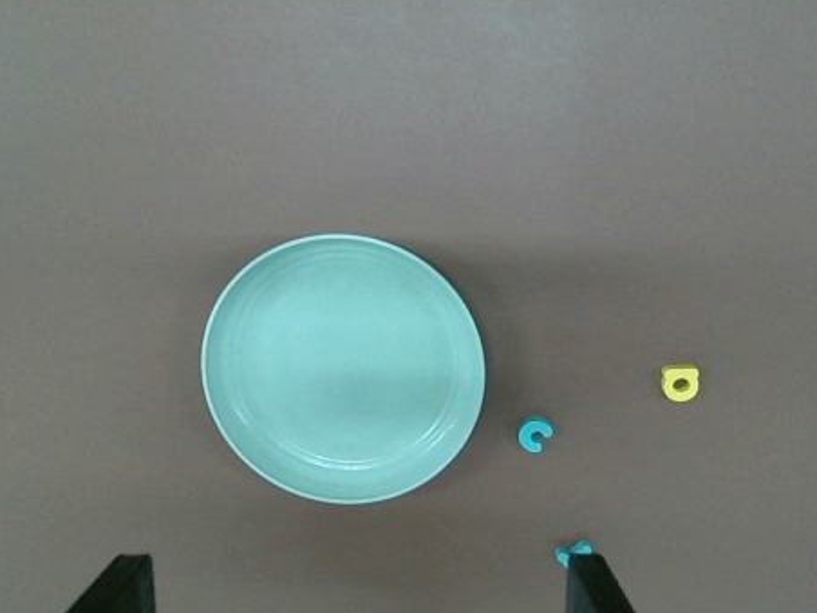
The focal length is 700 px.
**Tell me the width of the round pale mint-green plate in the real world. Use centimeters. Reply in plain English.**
Around 19.7 centimeters across.

